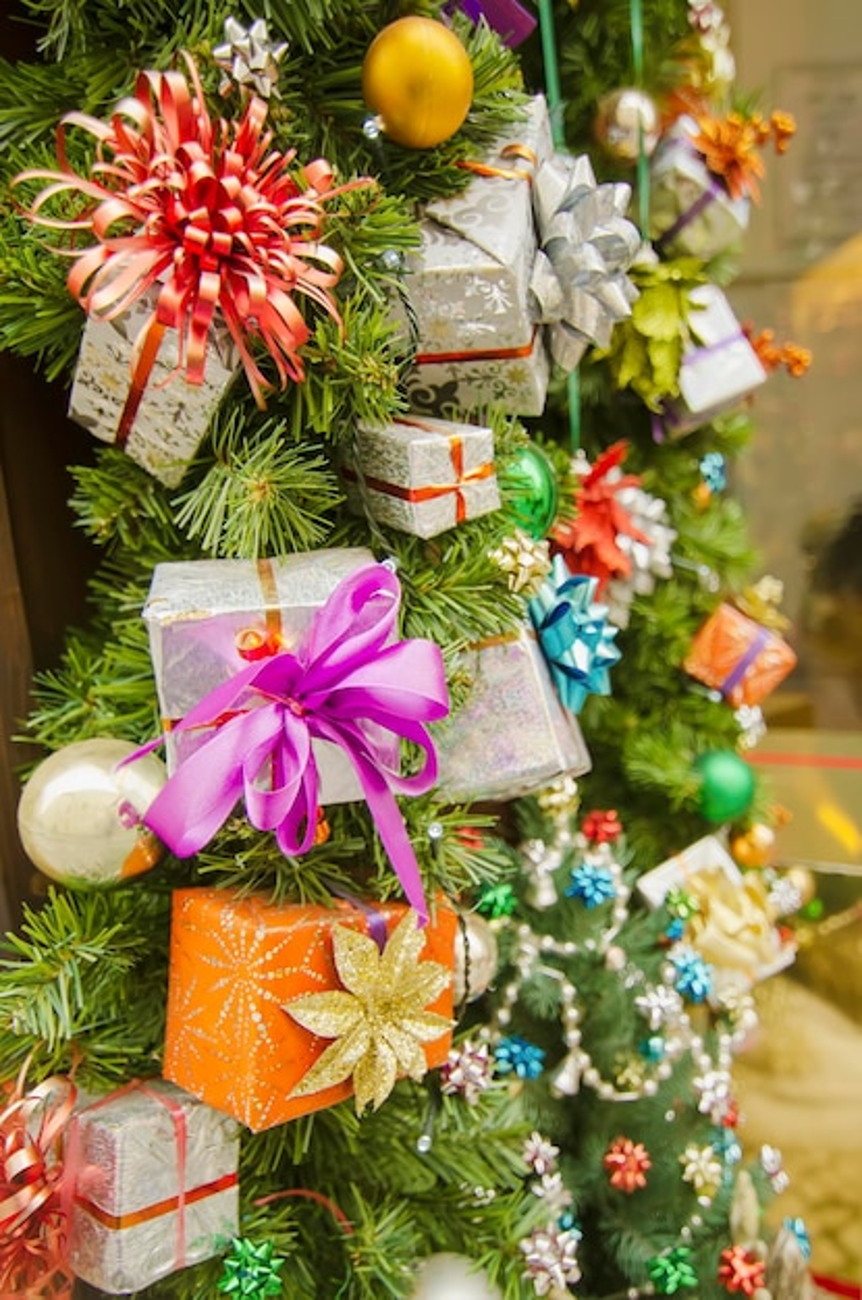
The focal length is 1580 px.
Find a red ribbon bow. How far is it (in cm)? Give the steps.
Pixel: (196, 229)
Endpoints: (79, 113), (300, 378)
Size in the image = sqrt((300 - 79)**2 + (378 - 113)**2) = 345 px
Real size ~ 16.9 cm
Distance = focal length * real size / size in the image = 1580 * 16.9 / 345 = 77.4 cm
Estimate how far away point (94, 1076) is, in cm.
88.1
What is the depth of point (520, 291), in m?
0.890
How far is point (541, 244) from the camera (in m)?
0.933
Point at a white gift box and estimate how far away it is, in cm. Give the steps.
Pixel: (237, 619)
Endpoints: (185, 561), (360, 798)
Size in the image = sqrt((360 - 185)**2 + (798 - 561)**2) = 295 px
Real size ~ 15.1 cm
Distance = focal length * real size / size in the image = 1580 * 15.1 / 295 = 80.9 cm
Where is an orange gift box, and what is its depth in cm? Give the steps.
Pixel: (256, 995)
Endpoints: (165, 1055), (441, 904)
Size in the image = sqrt((441 - 165)**2 + (1055 - 904)**2) = 315 px
Real size ~ 16.4 cm
Distance = focal length * real size / size in the image = 1580 * 16.4 / 315 = 82.3 cm
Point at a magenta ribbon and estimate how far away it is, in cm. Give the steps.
Pixel: (300, 715)
Endpoints: (171, 848), (424, 640)
Size in the image = sqrt((424 - 171)**2 + (848 - 640)**2) = 328 px
Real size ~ 16.3 cm
Distance = focal length * real size / size in the image = 1580 * 16.3 / 328 = 78.5 cm
